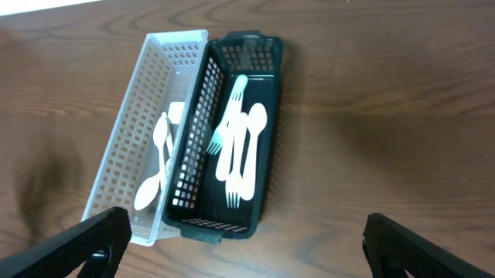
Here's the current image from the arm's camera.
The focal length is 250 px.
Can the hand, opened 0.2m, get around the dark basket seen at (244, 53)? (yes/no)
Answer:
yes
